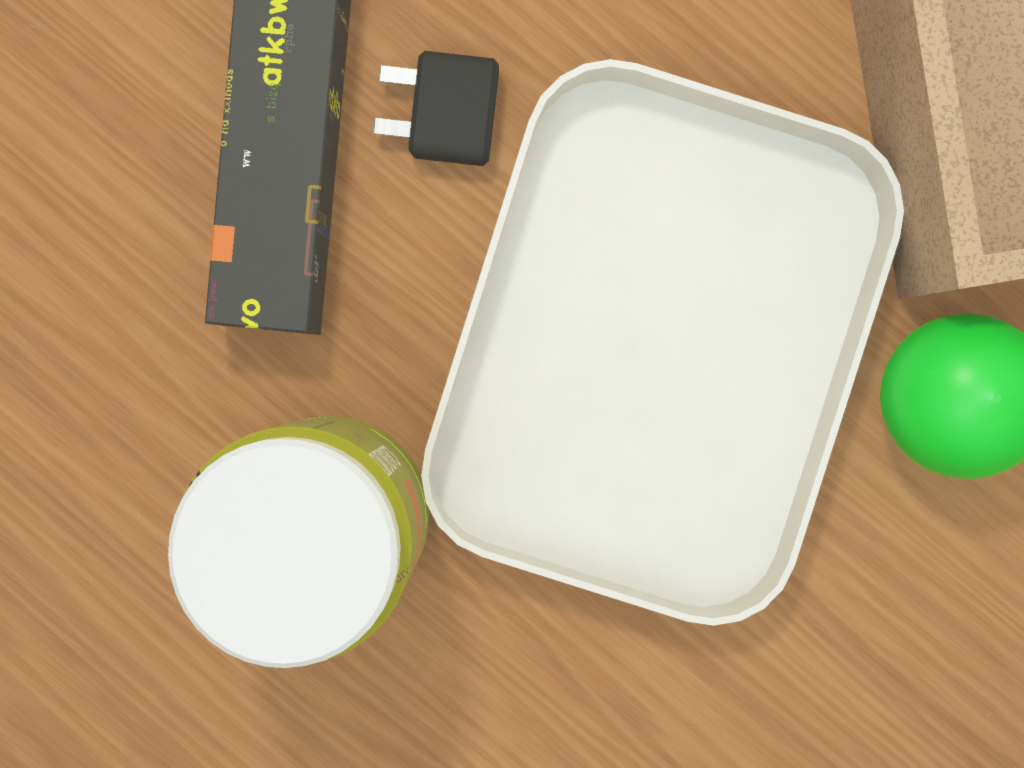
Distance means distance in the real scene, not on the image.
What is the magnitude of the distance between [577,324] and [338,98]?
0.454 ft

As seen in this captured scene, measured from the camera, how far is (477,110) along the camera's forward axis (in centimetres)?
53.1

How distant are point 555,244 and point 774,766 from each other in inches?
9.60

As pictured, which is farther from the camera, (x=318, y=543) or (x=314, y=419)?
(x=314, y=419)

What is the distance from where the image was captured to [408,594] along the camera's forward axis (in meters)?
0.55

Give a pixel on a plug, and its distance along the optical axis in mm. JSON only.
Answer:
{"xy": [446, 107], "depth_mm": 531}

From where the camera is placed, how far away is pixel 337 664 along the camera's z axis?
55.4cm

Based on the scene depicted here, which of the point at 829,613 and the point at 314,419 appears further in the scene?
the point at 829,613

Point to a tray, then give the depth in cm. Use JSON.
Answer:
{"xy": [662, 342], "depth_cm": 54.9}

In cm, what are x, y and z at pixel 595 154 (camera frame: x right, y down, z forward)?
(3.6, -9.8, 54.7)

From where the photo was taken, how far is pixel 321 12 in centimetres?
51.3

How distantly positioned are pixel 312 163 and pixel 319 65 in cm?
3.9

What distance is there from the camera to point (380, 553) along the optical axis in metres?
0.43

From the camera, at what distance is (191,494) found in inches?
16.97

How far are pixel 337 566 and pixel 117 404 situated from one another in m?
0.17

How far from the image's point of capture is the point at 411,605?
553 mm

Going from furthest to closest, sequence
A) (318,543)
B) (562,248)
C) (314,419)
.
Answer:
(562,248) > (314,419) > (318,543)

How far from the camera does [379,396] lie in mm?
552

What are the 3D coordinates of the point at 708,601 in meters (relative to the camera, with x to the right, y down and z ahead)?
(0.084, 0.093, 0.550)
